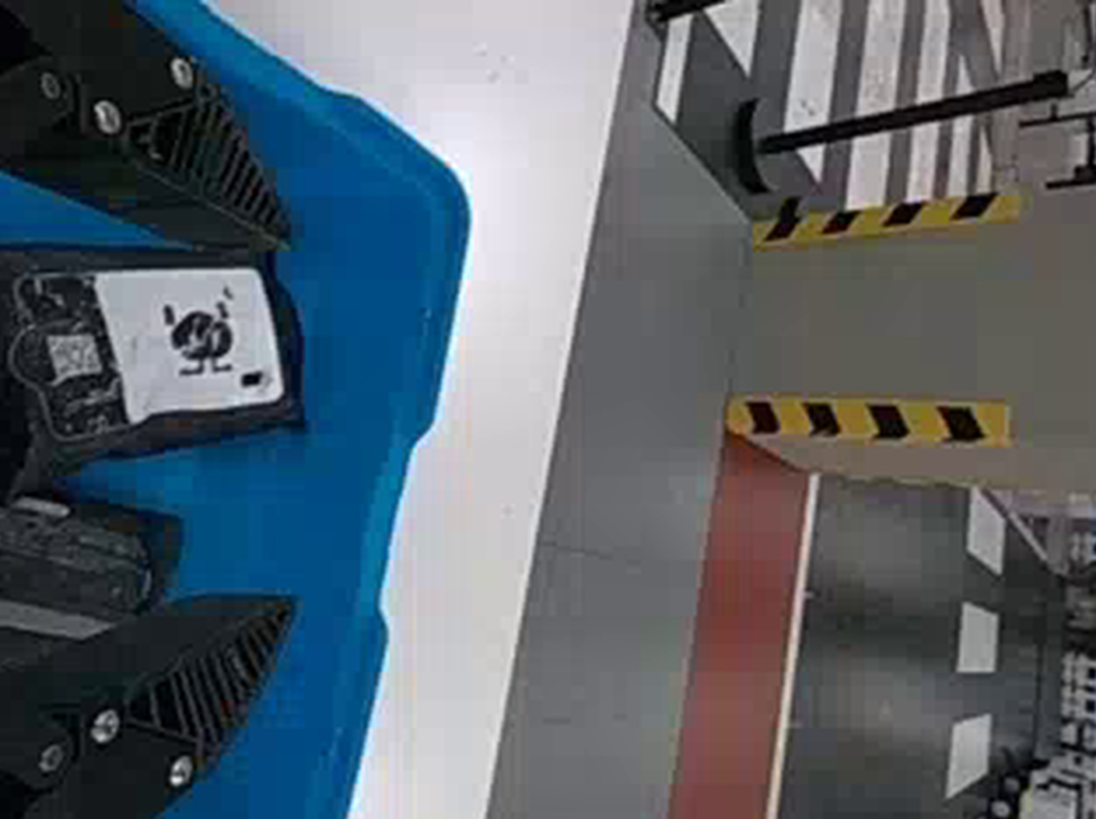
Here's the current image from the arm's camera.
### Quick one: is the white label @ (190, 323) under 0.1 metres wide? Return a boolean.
true

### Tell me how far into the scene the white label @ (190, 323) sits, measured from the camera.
It's roughly 27.6 centimetres from the lens.

